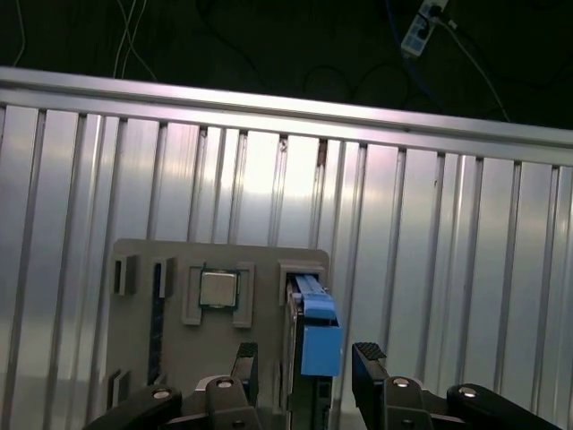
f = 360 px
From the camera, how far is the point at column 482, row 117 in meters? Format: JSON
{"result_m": 1.22}
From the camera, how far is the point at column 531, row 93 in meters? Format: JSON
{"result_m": 1.23}
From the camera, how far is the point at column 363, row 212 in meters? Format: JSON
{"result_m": 0.36}
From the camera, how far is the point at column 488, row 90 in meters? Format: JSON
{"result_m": 1.23}
